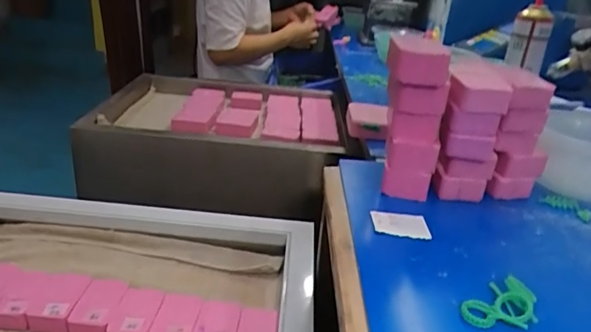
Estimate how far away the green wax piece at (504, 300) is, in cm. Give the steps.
Endpoints: (462, 302), (536, 302)
Actual span: about 5.0 cm
Apparent span = 536 - 462 = 74 px
Focal length: about 470 px
Depth = focal length * actual span / apparent span = 470 * 5.0 / 74 = 31.8 cm
